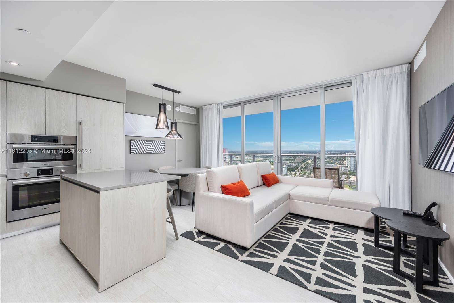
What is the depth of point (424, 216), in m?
1.96
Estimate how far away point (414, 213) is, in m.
2.10
